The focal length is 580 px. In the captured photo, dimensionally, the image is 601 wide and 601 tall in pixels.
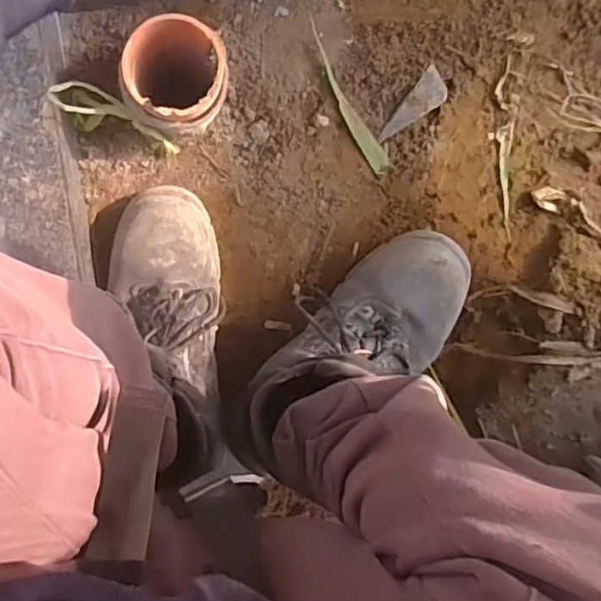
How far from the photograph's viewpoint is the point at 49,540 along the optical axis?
287 mm

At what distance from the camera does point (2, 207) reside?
1.534ft

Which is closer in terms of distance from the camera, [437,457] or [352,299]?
[437,457]

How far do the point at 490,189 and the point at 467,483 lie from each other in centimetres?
41.5

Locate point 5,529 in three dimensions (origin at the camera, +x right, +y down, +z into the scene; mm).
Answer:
(-129, 98, 260)

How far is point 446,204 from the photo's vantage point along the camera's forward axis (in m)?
0.634

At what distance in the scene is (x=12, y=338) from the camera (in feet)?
0.843

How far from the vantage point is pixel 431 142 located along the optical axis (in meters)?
0.621

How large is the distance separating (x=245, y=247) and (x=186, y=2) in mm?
261

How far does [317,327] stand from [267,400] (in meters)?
0.080

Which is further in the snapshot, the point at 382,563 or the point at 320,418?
the point at 320,418

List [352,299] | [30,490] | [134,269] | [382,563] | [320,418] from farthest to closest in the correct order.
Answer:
[352,299], [134,269], [320,418], [382,563], [30,490]

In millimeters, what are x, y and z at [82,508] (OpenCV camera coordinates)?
(-115, 107, 316)

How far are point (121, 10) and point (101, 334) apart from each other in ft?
1.138

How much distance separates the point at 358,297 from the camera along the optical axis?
585 mm

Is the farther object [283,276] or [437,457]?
[283,276]

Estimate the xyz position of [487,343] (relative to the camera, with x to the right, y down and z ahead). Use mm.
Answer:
(183, 37, 623)

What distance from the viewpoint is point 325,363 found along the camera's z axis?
49.4 cm

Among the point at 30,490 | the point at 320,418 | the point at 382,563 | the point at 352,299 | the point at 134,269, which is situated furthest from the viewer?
the point at 352,299

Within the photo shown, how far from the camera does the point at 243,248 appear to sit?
606mm

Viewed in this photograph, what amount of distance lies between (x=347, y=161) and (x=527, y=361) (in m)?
0.260

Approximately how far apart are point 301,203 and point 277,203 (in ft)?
0.084

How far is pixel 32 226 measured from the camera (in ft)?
1.563
